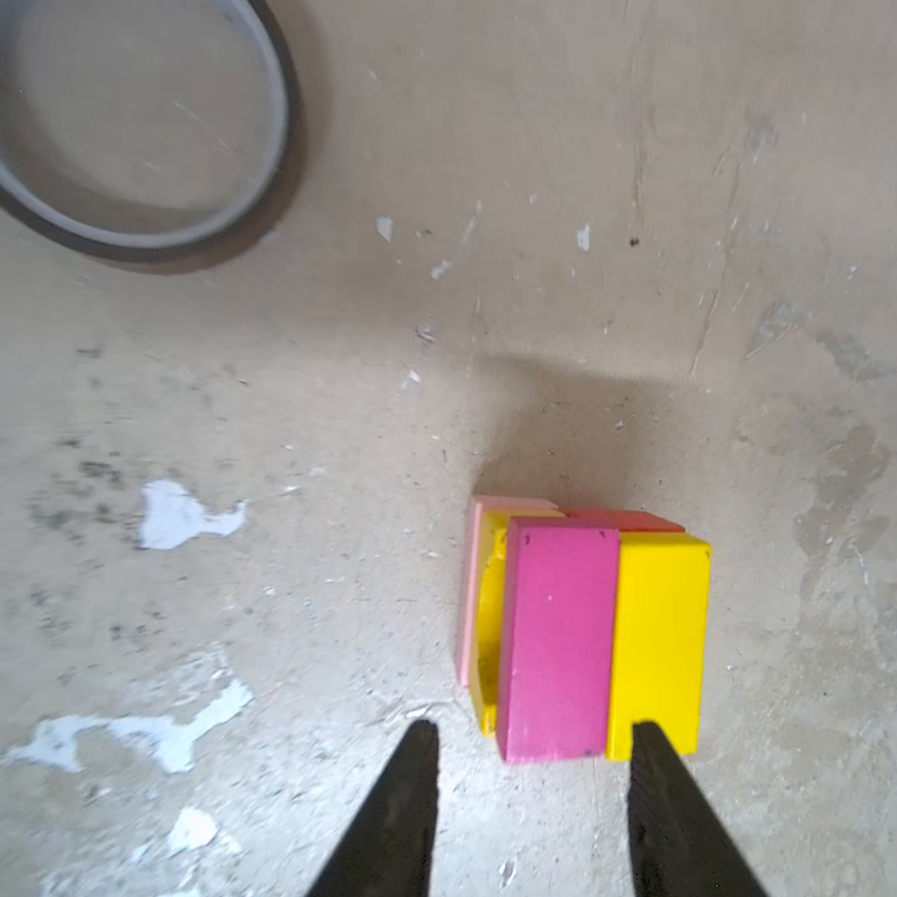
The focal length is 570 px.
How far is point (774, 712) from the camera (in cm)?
24.2
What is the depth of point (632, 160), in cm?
21.6
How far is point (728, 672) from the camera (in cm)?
23.5
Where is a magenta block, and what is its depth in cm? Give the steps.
Pixel: (562, 553)
Edge pixels: (549, 760), (566, 519)
Apparent size = sqrt((566 - 549)^2 + (760 - 519)^2) = 242 px
Physical size ≈ 6.2 cm
Distance = focal length * physical size / apparent size = 570 * 6.2 / 242 = 14.6 cm
